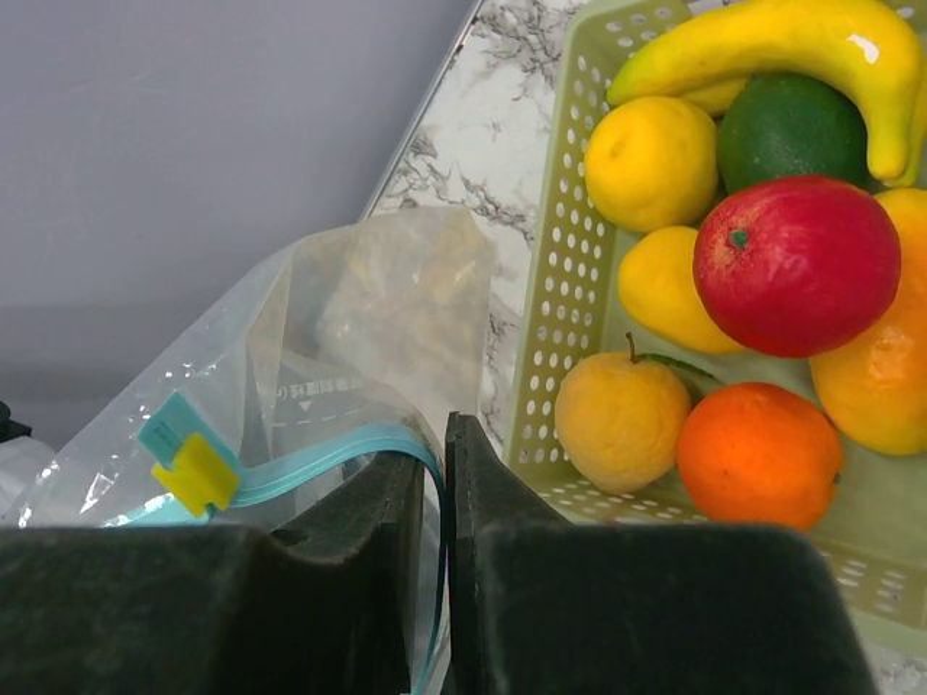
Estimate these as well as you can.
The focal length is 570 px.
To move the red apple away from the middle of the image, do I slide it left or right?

right

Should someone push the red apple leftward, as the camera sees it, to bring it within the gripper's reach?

yes

